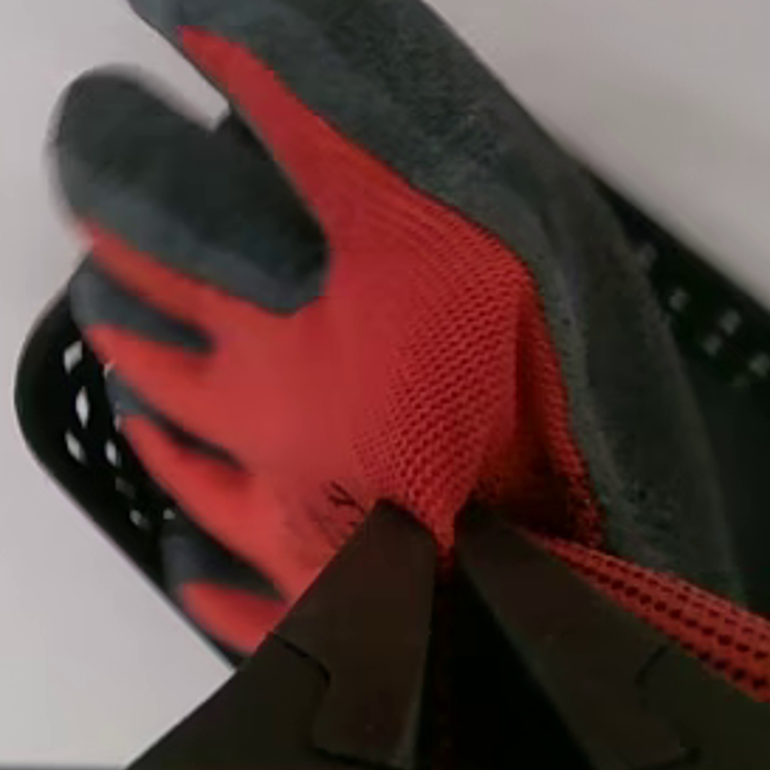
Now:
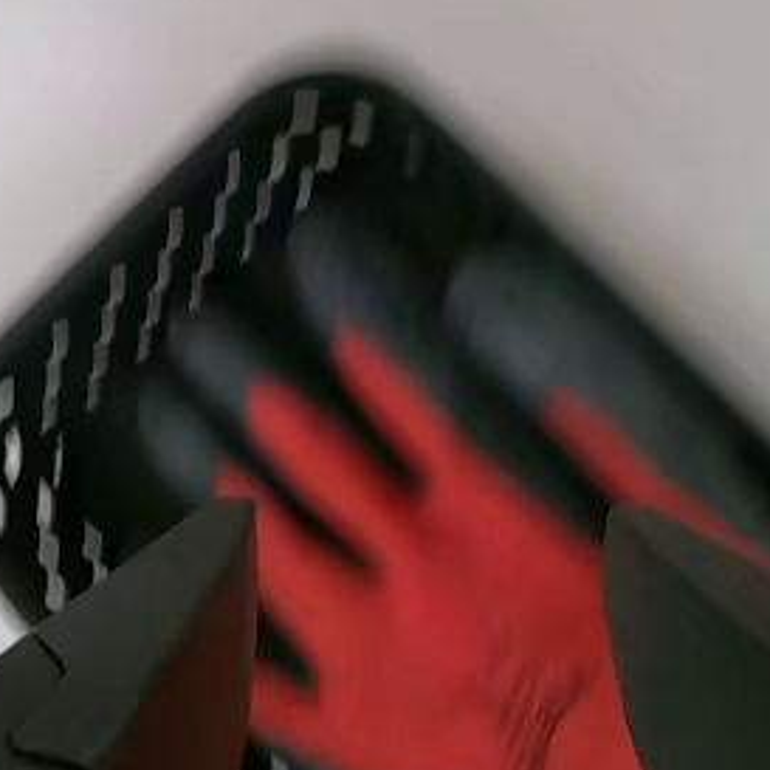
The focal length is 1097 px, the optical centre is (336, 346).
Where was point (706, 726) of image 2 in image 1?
on the gripper
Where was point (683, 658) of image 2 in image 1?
on the gripper
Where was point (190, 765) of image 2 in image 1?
on the gripper
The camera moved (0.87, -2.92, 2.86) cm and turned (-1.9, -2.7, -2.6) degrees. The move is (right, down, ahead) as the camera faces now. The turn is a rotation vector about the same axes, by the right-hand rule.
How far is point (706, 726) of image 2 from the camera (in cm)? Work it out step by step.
Same point in image 1: it moves with the camera, so can't triangulate
Depth by eye ~ 8.2 cm
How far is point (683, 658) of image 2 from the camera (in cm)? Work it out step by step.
Same point in image 1: it moves with the camera, so can't triangulate
Depth by eye ~ 8.6 cm
